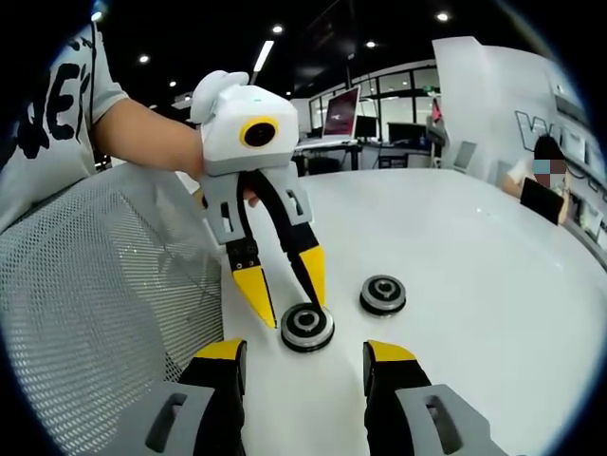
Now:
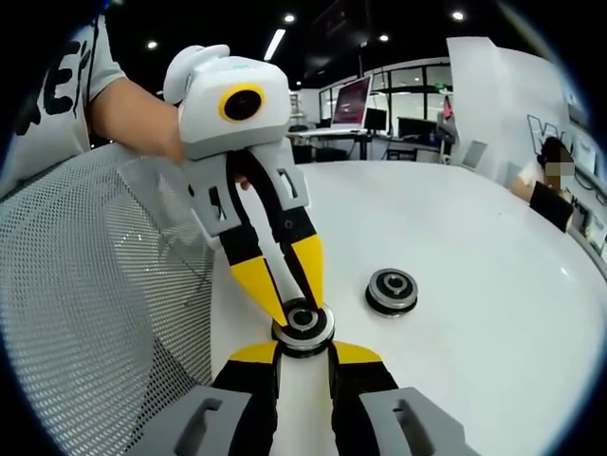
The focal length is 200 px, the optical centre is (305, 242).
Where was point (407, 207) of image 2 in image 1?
[397, 216]
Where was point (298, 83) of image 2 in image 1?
[288, 93]
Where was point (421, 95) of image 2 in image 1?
[410, 99]
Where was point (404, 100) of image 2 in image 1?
[393, 104]
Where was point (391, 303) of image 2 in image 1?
[382, 305]
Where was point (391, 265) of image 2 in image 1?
[382, 271]
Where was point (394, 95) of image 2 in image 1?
[382, 100]
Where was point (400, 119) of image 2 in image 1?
[390, 124]
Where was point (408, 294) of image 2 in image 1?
[397, 296]
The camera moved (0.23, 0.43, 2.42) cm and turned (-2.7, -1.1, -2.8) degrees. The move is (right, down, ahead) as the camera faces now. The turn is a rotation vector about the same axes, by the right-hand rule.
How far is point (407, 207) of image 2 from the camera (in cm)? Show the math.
In image 1: (397, 216)
Lens distortion: too large to triangulate
Depth by eye ~ 32.2 cm
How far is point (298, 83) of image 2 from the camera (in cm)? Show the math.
In image 1: (288, 93)
Lens distortion: too large to triangulate
Depth by eye ~ 365.4 cm
